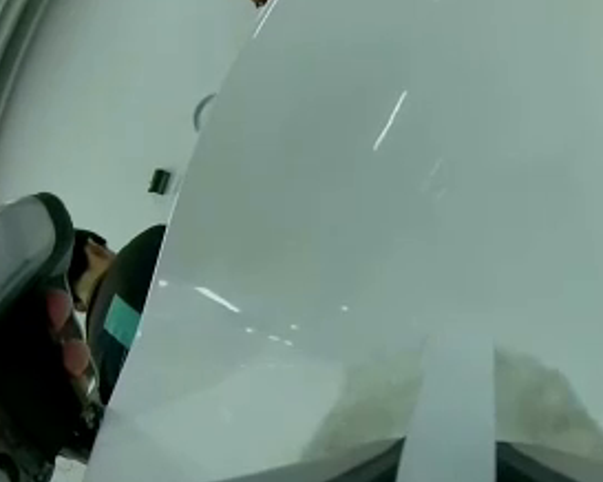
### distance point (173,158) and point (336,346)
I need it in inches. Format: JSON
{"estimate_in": 100.0}

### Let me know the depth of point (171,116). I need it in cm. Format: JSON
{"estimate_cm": 246.0}

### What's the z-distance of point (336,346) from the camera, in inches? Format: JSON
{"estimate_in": 10.0}

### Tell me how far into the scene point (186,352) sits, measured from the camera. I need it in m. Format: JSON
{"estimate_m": 0.281}

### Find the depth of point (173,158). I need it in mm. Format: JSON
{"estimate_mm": 2525}

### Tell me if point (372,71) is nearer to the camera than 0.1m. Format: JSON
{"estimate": false}

